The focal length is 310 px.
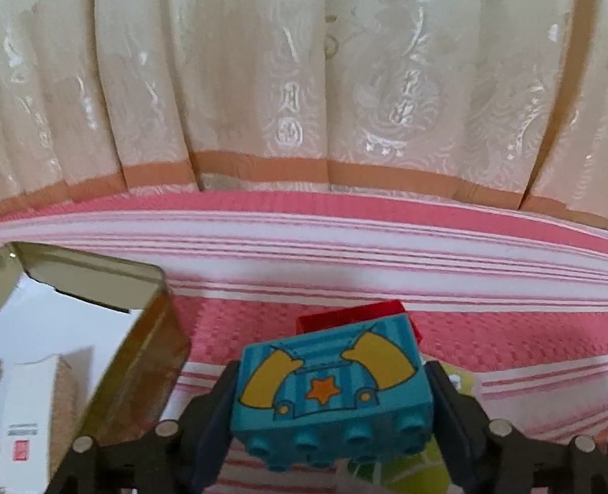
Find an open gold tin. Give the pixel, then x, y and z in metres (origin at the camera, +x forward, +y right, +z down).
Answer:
(139, 346), at (0.117, -0.073, 0.040)

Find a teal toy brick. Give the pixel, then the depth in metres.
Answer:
(335, 389), 0.085 metres

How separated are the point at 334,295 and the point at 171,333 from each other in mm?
112

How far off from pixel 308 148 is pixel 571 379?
1.040 feet

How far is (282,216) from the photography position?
29.6 cm

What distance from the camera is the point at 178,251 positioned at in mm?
248

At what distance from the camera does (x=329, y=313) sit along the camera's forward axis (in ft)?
0.551

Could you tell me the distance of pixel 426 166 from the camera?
1.081 feet

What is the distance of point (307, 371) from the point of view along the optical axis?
0.095m

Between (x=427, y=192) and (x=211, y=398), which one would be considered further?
(x=427, y=192)

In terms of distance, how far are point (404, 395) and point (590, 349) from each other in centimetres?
22.0

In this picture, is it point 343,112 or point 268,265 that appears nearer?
point 268,265

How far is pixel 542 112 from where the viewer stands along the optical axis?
26.7 cm

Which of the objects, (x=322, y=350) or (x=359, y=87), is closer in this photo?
(x=322, y=350)

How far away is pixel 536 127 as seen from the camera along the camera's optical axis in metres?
0.283

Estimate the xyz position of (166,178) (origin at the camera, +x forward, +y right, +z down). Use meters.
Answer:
(0.329, -0.159, -0.082)

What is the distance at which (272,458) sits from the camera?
8.4 cm

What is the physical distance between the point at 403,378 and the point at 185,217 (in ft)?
0.875

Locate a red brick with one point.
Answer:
[358, 315]

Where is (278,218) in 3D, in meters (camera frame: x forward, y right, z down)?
(0.292, -0.024, -0.027)
